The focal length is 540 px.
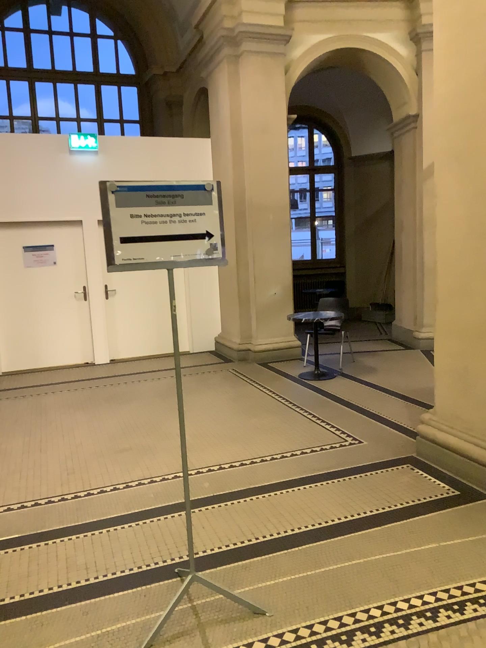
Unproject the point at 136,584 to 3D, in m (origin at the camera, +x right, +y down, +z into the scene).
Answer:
(-0.47, 1.19, 2.39)

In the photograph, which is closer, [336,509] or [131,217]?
[131,217]

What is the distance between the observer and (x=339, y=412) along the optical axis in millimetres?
4699

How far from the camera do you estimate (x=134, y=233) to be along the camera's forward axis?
2.00 metres

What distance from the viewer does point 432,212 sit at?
3.58 metres

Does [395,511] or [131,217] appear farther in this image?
[395,511]

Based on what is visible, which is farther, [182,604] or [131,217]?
[182,604]

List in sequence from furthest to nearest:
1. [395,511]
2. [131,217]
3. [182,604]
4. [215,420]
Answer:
[215,420] → [395,511] → [182,604] → [131,217]

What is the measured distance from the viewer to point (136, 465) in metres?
3.73

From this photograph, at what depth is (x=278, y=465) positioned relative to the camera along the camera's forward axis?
3.65 m

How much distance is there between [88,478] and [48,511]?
46cm

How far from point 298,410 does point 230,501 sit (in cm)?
185

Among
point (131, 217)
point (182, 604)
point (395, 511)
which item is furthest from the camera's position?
point (395, 511)

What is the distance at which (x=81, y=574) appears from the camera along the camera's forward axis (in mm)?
2486

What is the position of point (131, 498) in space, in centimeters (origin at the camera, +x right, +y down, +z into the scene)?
(-66, 109, 323)

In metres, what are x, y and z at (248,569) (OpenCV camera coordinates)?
(0.03, 1.15, 2.45)

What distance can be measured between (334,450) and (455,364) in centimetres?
106

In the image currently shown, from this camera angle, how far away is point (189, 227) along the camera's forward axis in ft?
6.78

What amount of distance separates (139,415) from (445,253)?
2965mm

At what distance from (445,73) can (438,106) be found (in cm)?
19

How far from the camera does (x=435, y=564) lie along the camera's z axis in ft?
7.97

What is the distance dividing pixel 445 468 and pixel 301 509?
1030 millimetres

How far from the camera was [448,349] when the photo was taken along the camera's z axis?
3480 mm
